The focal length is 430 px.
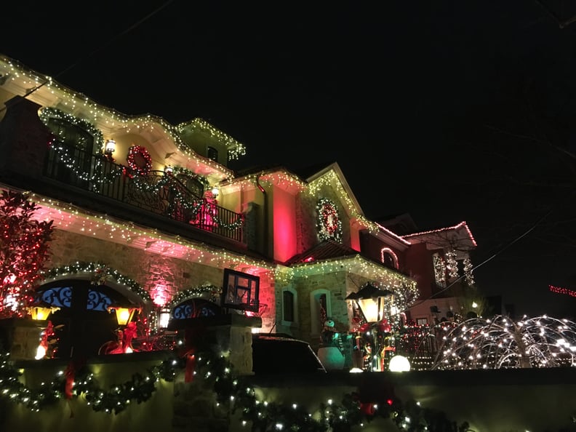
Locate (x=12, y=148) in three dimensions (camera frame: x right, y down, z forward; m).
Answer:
(-6.06, -1.49, 9.52)

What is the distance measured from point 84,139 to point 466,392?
12.1 metres

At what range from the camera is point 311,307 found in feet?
52.5

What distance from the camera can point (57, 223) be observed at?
9773mm

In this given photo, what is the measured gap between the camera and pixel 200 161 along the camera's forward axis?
15.7 meters

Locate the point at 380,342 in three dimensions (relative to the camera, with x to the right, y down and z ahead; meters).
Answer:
(2.12, 2.89, 9.93)

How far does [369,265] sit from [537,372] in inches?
474

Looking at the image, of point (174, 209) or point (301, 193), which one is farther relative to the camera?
point (301, 193)

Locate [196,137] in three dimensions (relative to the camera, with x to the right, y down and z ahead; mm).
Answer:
(-3781, -3243, 17828)

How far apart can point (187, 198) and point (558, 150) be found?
10.4 metres

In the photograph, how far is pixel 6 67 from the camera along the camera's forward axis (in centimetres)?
1062

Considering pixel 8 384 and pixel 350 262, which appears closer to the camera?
pixel 8 384

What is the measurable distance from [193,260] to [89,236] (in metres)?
3.37

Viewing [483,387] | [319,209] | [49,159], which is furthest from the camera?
[319,209]

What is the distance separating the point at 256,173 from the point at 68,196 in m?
7.37

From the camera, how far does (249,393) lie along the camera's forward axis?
4.96 meters

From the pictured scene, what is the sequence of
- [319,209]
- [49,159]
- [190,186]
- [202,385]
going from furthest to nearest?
[319,209], [190,186], [49,159], [202,385]

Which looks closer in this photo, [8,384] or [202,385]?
[202,385]

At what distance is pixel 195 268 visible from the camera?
43.4 ft

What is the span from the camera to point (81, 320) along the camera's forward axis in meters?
10.5

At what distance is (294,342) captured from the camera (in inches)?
314

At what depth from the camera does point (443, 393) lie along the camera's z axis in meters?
3.99

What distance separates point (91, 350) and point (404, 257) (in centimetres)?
2217
